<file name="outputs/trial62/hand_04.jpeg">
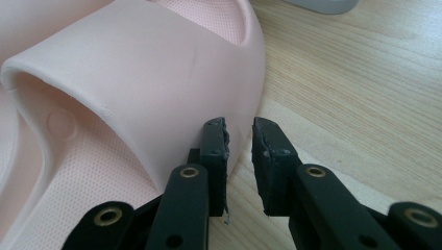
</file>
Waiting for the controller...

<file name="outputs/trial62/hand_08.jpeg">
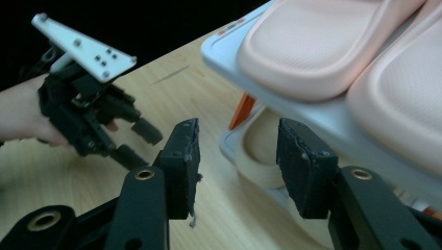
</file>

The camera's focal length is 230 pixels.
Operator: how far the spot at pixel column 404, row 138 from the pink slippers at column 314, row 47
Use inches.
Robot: Approximately 3.2 in.
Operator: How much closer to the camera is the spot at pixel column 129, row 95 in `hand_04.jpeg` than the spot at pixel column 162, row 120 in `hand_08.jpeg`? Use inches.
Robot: 12.0 in.
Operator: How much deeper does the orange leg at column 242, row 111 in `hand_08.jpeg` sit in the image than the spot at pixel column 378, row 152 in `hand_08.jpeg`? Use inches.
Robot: Approximately 7.9 in.
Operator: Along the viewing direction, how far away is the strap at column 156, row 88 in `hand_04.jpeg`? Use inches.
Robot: Approximately 3.6 in.
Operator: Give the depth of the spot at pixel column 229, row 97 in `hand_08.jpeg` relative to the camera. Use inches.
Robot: Approximately 16.1 in.
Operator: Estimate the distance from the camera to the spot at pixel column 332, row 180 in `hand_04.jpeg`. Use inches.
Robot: Approximately 2.7 in.
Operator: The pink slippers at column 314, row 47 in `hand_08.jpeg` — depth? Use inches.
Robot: Approximately 6.3 in.
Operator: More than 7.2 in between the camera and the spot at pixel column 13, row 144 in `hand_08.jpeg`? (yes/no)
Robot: Yes.
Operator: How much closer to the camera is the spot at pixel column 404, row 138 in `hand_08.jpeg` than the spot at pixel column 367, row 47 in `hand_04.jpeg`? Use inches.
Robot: 1.5 in.
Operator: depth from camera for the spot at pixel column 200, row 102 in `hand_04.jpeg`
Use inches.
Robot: Approximately 4.1 in.
